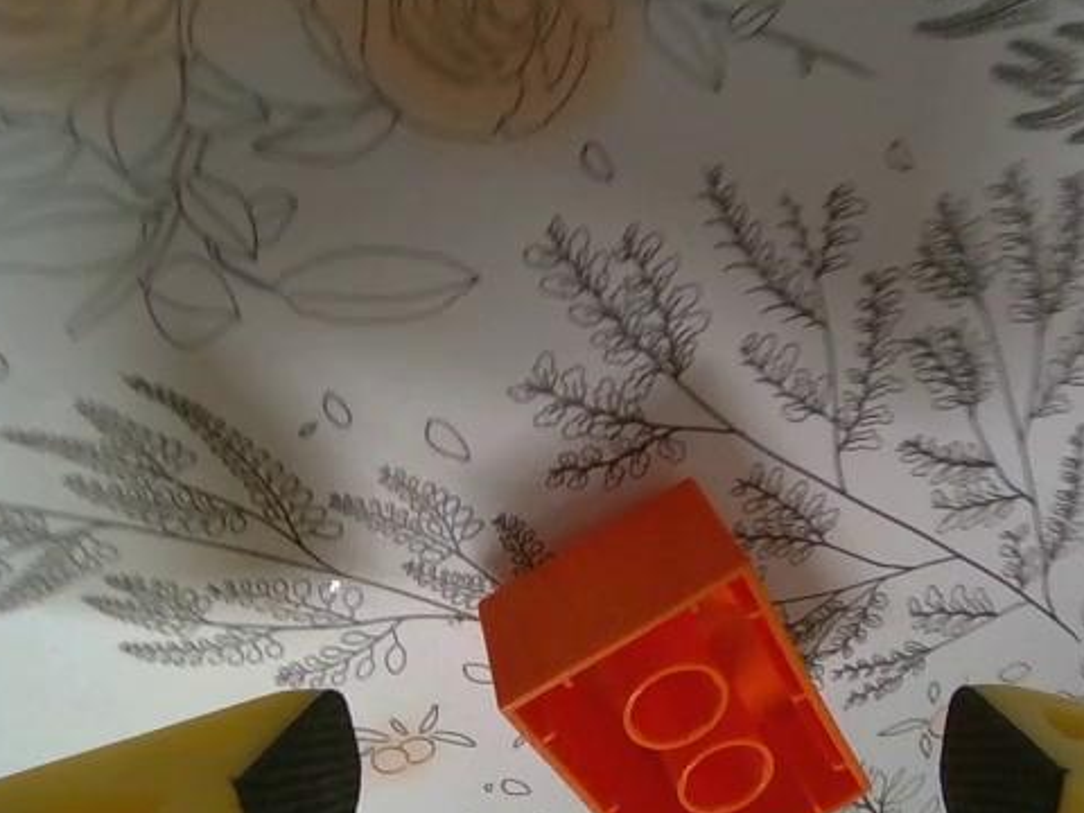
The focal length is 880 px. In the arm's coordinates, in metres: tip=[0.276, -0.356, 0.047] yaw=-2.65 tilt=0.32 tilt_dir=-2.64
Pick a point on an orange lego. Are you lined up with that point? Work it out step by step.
Orange lego: at (669, 687)
Where the gripper would land: (624, 677)
Error right in the picture ≈ 0.007 m
Error up in the picture ≈ -0.005 m
Picture right, in the arm's axes = (cos(yaw), sin(yaw)) = (cos(-2.65), sin(-2.65)) = (-0.882, -0.472)
Picture up, in the arm's axes = (-sin(yaw), cos(yaw)) = (0.472, -0.882)
Move = error right × picture right + error up × picture up = 0.007 × (-0.882, -0.472) + (-0.005) × (0.472, -0.882) = (-0.009, 0.001) m
New position = tip + move = (0.276, -0.356) + (-0.009, 0.001) = (0.267, -0.355) m
Distance to move = √((-0.009)² + 0.001²) = 0.009 m
Lined up (within 0.02 m)? 0.009 < 0.02, so yes
